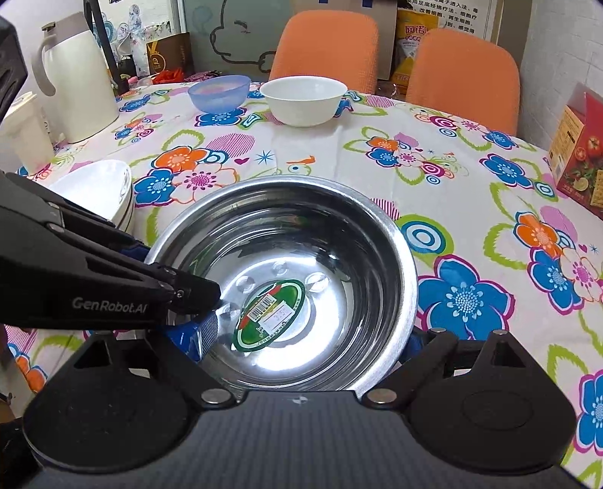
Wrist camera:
| distance from camera to point (416, 197) | 25.7 cm |
| distance camera to point (268, 8) | 111.6 cm |
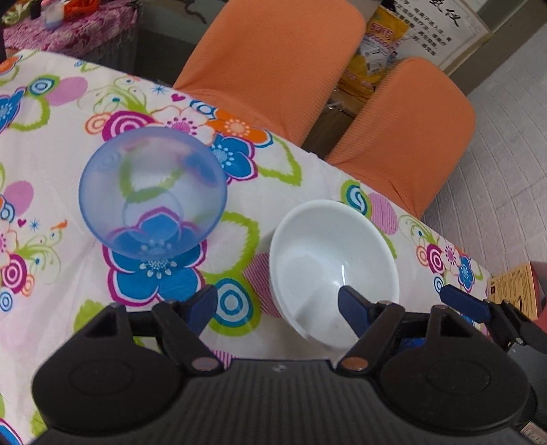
| distance from camera to point (278, 73) | 56.4 cm |
| distance camera to point (148, 76) | 114.7 cm |
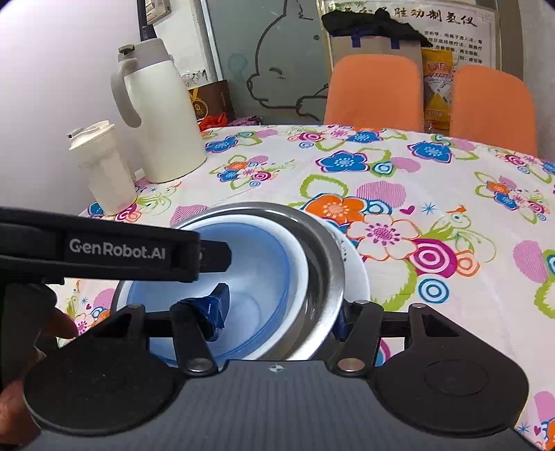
| distance from camera to point (465, 179) | 29.8 cm |
| distance camera to point (178, 116) | 39.1 cm |
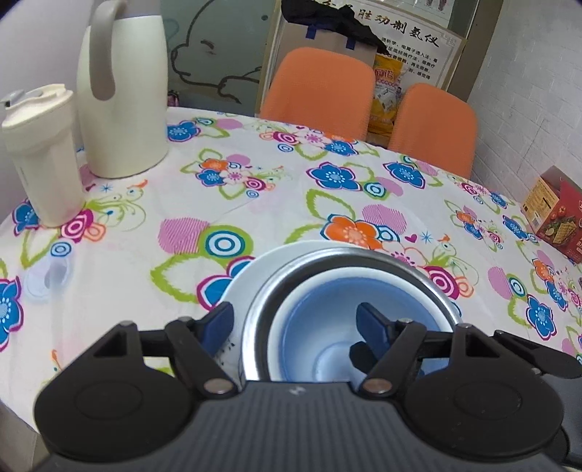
| distance from camera to point (75, 248) | 20.7 cm |
| distance camera to point (319, 217) | 32.4 cm |
